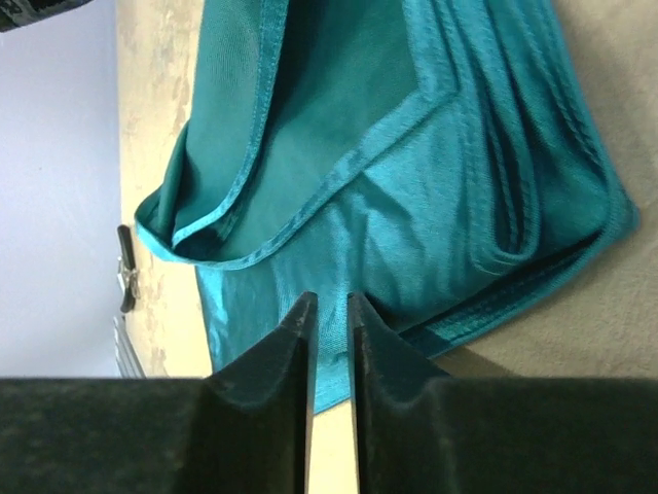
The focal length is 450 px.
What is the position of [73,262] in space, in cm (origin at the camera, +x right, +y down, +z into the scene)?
(-35.8, 2.2, 62.7)

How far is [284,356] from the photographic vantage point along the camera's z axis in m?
0.09

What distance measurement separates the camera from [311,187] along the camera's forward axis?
17.1 cm

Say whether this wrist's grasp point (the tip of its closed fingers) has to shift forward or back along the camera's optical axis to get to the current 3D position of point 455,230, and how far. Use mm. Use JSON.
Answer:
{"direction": "back", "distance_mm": 34}

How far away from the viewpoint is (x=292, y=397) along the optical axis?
7.2cm

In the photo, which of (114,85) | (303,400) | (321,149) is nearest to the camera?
(303,400)

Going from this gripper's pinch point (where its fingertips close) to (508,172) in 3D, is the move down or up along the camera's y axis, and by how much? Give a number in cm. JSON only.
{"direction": "up", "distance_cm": 3.5}

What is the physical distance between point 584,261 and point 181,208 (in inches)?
9.09

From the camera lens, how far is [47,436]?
0.03 m

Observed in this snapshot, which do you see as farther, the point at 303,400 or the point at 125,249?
the point at 125,249

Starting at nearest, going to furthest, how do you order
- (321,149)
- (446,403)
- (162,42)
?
(446,403) → (321,149) → (162,42)

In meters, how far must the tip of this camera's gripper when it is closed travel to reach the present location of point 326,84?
0.08

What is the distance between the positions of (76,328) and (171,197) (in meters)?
0.50

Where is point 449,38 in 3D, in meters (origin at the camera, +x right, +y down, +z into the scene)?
(0.031, -0.053, 0.112)

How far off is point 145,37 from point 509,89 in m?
0.41

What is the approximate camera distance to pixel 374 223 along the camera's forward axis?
144 mm

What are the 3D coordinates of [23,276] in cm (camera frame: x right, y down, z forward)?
(-41.1, 3.9, 60.0)

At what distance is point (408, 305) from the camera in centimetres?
13.2

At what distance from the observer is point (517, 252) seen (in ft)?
0.33

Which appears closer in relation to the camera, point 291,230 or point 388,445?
point 388,445

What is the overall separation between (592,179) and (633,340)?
33mm

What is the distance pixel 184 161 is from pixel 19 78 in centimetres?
42.4

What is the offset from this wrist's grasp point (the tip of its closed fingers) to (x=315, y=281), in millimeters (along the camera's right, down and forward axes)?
(-6, -4, 30)

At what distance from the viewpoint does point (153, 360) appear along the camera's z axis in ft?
1.62

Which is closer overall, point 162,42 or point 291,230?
point 291,230

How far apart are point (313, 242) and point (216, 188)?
0.09 metres

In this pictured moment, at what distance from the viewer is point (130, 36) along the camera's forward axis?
1.571 ft
